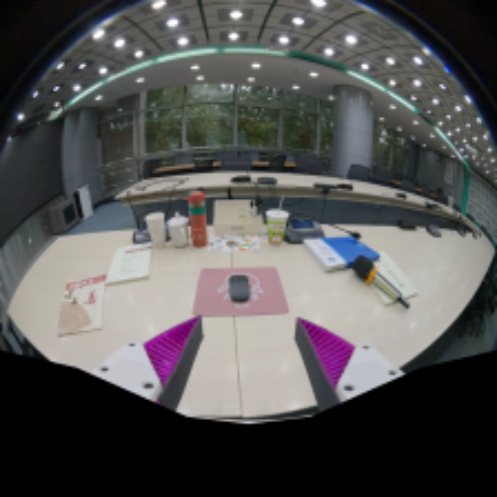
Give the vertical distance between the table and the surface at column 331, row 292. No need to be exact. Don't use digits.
zero millimetres
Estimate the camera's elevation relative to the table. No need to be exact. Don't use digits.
four hundred two millimetres
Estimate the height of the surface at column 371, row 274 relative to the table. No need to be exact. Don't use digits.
forty-seven millimetres
